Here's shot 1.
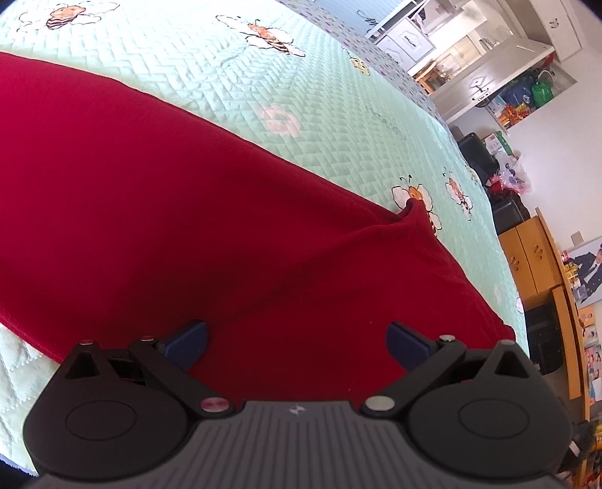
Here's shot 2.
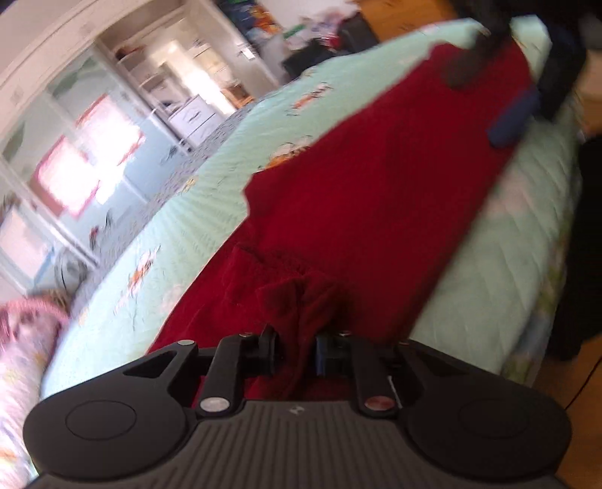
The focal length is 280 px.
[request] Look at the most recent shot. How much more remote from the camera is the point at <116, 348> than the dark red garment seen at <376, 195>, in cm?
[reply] 14.3 cm.
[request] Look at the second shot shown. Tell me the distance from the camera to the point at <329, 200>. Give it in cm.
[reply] 20.1 cm.
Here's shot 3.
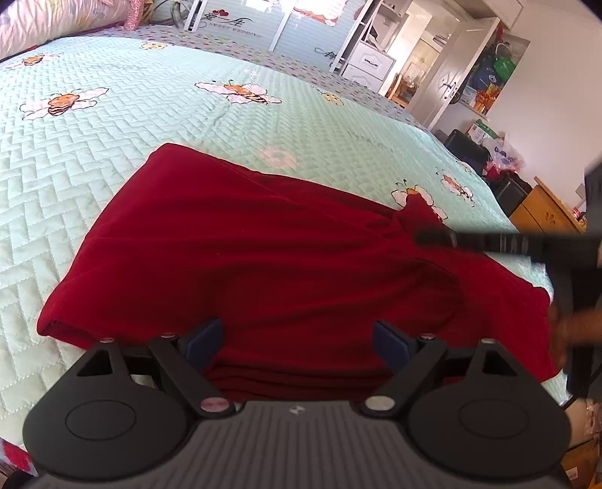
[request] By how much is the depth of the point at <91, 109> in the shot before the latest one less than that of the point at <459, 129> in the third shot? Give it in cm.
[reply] 48.8 cm.
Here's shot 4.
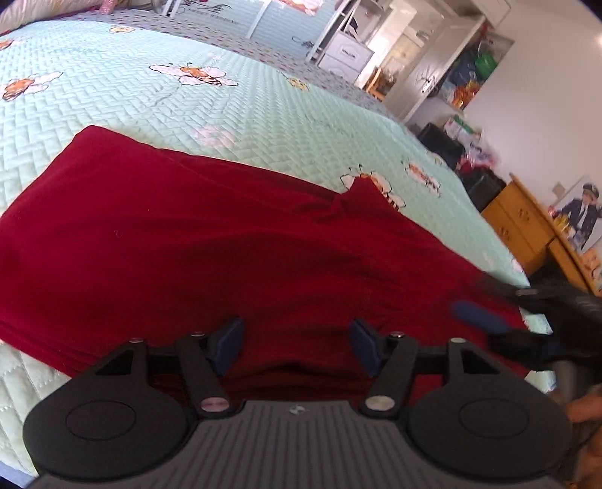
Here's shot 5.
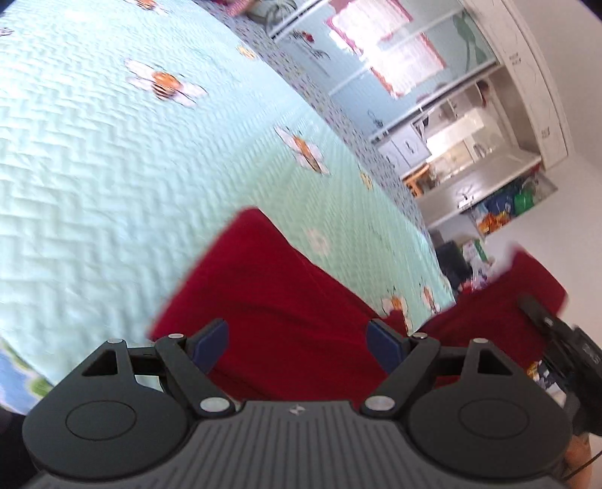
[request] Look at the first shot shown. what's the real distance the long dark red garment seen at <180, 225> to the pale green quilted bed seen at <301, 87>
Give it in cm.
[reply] 28.2 cm.
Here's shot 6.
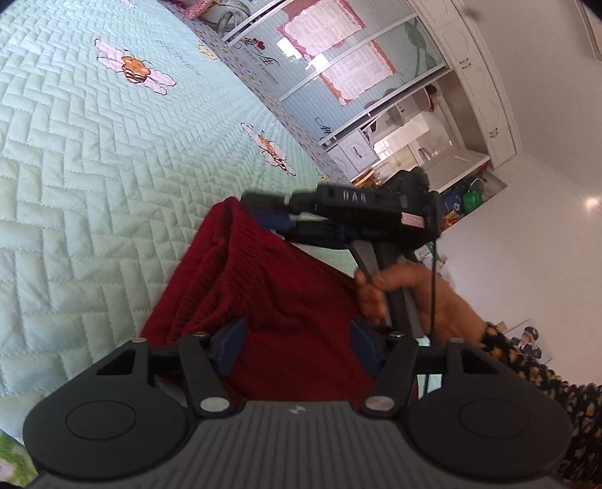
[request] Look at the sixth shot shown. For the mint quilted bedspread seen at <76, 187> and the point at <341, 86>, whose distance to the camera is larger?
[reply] The point at <341, 86>.
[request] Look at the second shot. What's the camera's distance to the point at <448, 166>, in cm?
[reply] 14.7 cm.
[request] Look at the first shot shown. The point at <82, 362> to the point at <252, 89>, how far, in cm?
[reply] 27.5 cm.
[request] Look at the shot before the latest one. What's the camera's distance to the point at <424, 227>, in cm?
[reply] 138.4 cm.
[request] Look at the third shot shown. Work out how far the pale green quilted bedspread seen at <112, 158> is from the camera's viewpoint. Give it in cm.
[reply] 20.0 cm.
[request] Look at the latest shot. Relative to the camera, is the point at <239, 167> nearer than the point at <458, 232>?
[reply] Yes.
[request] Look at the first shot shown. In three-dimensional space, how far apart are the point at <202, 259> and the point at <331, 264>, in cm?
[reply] 9.1 cm.
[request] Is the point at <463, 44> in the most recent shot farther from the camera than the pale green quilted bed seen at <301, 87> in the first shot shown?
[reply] Yes.
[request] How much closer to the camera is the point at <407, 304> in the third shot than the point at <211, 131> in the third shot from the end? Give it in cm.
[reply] 10.2 cm.
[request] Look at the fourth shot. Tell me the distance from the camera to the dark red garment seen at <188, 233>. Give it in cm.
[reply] 14.9 cm.
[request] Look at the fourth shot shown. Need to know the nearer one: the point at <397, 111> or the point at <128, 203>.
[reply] The point at <128, 203>.
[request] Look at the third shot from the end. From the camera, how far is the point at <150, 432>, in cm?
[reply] 5.1 cm.
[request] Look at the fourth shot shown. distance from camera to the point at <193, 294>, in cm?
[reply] 13.2 cm.
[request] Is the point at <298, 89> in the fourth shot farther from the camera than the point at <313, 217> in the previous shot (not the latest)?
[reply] Yes.
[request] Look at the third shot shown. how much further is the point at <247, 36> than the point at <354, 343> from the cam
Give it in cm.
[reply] 155.1 cm.
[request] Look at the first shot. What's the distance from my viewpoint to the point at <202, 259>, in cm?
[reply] 14.3 cm.
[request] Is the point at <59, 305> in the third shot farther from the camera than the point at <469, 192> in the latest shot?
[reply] No.
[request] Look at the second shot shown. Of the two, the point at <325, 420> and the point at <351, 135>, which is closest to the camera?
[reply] The point at <325, 420>.
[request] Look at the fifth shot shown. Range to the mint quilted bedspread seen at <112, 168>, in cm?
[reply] 19.1 cm.
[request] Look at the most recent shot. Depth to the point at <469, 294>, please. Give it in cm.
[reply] 192.0 cm.
